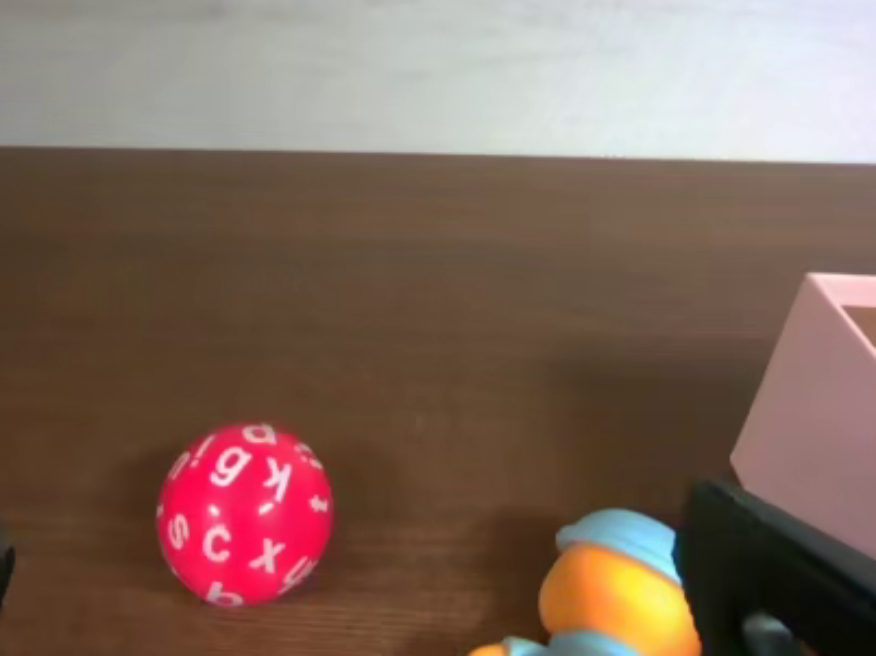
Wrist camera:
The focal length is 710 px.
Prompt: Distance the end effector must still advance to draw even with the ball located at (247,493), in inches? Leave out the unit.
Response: 4.4

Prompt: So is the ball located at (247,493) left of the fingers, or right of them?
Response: left

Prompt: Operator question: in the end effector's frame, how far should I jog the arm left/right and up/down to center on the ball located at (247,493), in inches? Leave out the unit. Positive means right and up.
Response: [-1.3, -4.0]

